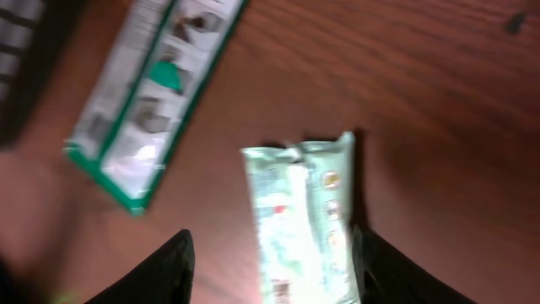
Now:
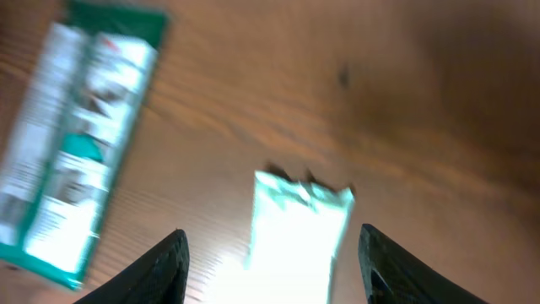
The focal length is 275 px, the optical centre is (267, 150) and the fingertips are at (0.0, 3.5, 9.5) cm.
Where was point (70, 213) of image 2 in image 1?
[143, 140]
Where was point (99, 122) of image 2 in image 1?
[185, 51]
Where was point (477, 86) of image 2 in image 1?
out of view
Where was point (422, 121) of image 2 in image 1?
out of view
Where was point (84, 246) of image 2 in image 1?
[149, 176]
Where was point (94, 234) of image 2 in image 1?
[160, 166]
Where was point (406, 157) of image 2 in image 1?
out of view
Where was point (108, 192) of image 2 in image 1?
[180, 125]
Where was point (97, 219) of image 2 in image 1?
[166, 151]
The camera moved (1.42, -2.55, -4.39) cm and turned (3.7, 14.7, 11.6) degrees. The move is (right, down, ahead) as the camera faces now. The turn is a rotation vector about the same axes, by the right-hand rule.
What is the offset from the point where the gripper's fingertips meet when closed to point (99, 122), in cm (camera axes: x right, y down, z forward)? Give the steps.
In image 1: (185, 51)
Lens distortion: small
With the camera's turn undone = (185, 51) rotated by (-3.7, -14.7, -11.6) degrees = (83, 87)
Shift in y = 87 - 122 = -35 px
Pixels from centre = 87 - 150 = -63 px
Depth = (focal length · move down - pixels from centre · move ahead) / shift = (275 · (-2.55) - (-63) · (-4.39)) / (-35) = (-701.25 - 276.57) / (-35) = -977.82 / (-35) = 27.9 cm
Right of the camera ≈ -17.3 cm
Down from the camera ≈ -3.0 cm
From the fingertips = (right, down, depth) - fingertips = (-17.3, -3.0, 27.9) - (0.0, 3.5, 9.5) = (-17.3, -6.5, 18.4) cm
If I closed now, would that point be between the fingertips? no
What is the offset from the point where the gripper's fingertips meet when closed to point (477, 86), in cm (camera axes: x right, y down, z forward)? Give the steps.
In image 1: out of view, so can't triangulate
Depth ≈ 23.3 cm
Right of the camera ≈ 18.0 cm
Down from the camera ≈ -5.5 cm
From the fingertips = (right, down, depth) - fingertips = (18.0, -5.5, 23.3) - (0.0, 3.5, 9.5) = (18.0, -9.0, 13.8) cm
If I closed now, would that point be between the fingertips? no
